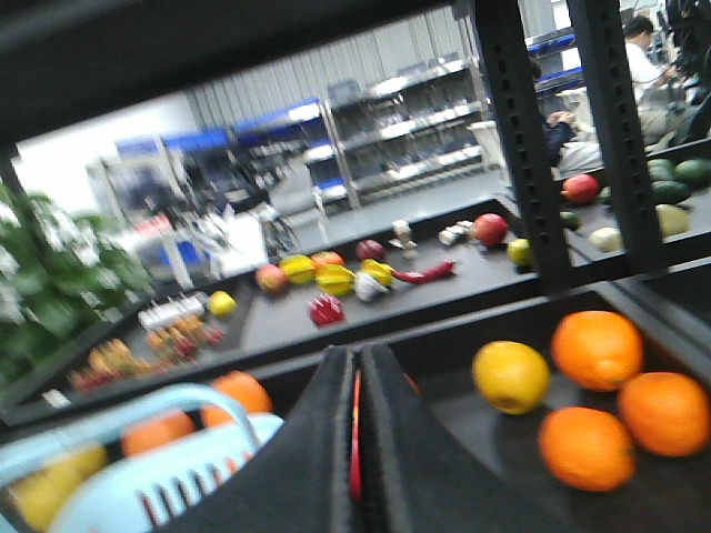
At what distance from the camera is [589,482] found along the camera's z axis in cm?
49.1

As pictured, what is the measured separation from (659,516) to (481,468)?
1.635ft

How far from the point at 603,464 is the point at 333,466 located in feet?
1.62

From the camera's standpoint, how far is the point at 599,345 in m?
0.63

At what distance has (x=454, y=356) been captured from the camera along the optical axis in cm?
82.0

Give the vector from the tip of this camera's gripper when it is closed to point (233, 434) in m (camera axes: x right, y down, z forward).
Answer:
(-0.109, 0.139, 0.389)

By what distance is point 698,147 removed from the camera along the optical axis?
1.48 meters

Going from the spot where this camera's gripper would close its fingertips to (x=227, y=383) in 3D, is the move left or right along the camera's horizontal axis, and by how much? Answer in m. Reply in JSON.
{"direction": "left", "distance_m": 0.180}

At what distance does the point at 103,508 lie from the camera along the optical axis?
1.559ft

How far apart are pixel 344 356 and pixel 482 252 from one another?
128.3cm

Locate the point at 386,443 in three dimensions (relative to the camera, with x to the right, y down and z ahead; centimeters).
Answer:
(0.5, 2.8, 7.9)

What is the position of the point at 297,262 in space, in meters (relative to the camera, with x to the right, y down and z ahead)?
(-0.161, 0.034, 1.605)

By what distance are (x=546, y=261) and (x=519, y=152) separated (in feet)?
0.55

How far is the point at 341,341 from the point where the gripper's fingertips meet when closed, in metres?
0.83

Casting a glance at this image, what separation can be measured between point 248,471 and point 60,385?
1414 millimetres

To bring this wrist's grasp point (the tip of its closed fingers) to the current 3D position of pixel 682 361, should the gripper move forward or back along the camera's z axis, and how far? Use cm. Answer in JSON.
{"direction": "forward", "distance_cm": 43.4}

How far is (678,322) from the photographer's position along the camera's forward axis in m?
0.63

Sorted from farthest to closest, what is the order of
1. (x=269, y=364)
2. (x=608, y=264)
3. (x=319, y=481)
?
(x=269, y=364) → (x=608, y=264) → (x=319, y=481)

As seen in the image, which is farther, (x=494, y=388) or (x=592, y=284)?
(x=592, y=284)

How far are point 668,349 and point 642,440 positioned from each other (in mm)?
115

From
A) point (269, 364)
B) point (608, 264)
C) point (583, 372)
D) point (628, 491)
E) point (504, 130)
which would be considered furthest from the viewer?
point (269, 364)

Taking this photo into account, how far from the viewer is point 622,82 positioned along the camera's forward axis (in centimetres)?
73.7

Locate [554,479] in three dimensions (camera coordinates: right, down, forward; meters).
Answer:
(0.198, 0.223, 0.542)

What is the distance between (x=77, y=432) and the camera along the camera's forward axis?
352mm

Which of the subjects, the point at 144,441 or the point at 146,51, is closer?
the point at 146,51

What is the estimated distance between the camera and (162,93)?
0.83 m

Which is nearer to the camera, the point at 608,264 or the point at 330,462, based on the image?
the point at 330,462
